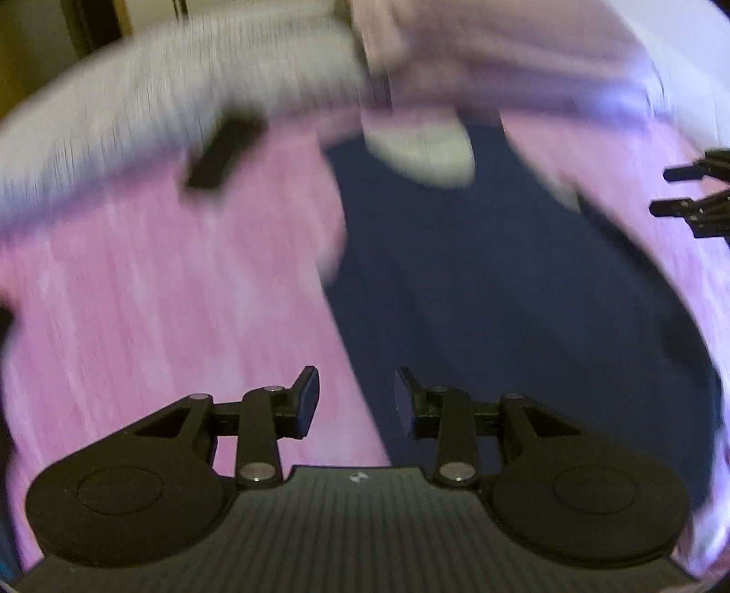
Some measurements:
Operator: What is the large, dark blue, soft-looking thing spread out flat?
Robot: It is a dark navy piece of clothing or cloth.
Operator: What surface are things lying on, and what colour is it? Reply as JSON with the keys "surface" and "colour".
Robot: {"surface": "bed", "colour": "pink"}
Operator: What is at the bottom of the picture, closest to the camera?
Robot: A black robot gripper
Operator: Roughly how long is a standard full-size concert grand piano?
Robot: About 2.7 metres (9 feet)
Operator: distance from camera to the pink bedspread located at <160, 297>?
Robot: 32.8 cm
